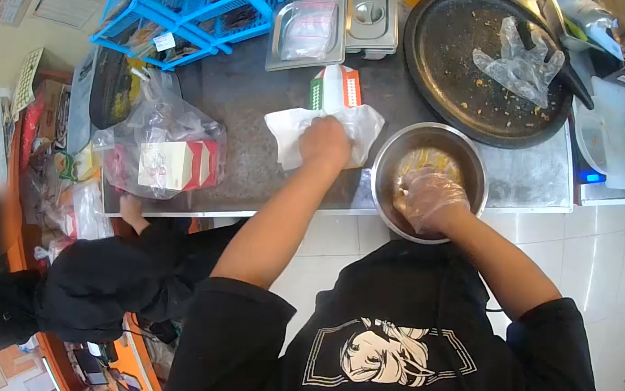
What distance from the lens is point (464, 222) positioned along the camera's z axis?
14.59 inches

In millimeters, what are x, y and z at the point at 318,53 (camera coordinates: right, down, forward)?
(8, -264, 469)

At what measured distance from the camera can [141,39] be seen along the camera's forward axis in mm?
508

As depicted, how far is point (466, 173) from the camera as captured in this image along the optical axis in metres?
0.465

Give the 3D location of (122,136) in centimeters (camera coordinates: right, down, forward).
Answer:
(-43.9, -14.1, 52.0)

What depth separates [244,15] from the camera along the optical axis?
0.591 metres

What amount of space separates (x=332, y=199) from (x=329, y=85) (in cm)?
24.6

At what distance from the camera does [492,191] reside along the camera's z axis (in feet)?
1.585

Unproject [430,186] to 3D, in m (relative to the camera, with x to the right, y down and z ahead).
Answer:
(0.202, -0.018, 0.448)

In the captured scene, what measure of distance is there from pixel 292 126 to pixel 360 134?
0.446 feet

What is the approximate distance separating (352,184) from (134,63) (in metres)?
0.884

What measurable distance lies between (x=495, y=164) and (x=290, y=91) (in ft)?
1.572

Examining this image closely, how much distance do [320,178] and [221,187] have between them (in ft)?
1.155

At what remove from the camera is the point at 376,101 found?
548mm

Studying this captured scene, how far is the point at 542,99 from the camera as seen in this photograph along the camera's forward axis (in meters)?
0.378

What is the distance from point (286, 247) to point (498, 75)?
1.668 ft

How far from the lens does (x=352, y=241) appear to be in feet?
4.547

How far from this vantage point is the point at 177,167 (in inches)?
22.48
